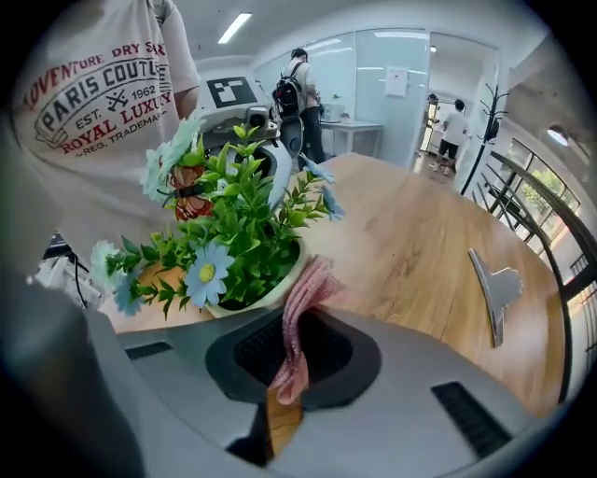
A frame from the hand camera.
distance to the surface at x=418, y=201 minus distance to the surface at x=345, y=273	9.5 cm
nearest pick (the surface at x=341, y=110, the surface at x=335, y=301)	The surface at x=335, y=301
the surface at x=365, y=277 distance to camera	18.1 cm
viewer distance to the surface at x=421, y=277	16.5 cm
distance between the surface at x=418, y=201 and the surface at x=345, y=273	28.4 cm
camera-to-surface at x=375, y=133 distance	187.9 cm
